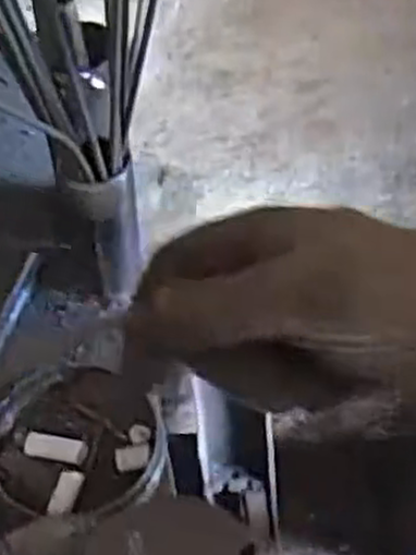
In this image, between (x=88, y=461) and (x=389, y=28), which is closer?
(x=88, y=461)

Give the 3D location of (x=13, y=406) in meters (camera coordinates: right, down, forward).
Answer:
(-0.107, 0.070, 0.453)

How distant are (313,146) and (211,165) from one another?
11.5 cm

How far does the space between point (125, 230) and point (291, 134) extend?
18.11 inches

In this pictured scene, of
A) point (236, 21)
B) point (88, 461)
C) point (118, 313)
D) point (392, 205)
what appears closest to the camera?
point (88, 461)

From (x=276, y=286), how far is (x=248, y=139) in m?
0.608

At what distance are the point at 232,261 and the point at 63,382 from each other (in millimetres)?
188

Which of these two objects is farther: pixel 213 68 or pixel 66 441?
pixel 213 68

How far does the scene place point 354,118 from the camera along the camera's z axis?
2.942 ft

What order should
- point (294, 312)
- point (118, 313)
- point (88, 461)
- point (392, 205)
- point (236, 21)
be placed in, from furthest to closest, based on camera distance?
point (392, 205)
point (236, 21)
point (118, 313)
point (88, 461)
point (294, 312)

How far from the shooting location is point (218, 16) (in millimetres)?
761

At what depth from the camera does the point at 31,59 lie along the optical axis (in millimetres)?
356

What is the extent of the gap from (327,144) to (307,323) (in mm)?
656

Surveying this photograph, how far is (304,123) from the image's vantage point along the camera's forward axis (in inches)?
34.87

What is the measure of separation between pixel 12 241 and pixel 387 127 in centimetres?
52.1

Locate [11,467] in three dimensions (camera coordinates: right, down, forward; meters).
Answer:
(-0.104, 0.099, 0.435)

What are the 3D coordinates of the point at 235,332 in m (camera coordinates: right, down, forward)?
(0.010, 0.019, 0.297)

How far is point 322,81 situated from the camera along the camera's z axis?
844 mm

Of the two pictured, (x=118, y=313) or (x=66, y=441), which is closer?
(x=66, y=441)

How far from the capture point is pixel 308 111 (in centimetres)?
87.3

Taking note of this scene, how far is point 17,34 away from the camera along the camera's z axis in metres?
0.343

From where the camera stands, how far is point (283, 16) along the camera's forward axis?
782 mm

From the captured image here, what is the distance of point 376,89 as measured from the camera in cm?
86.9
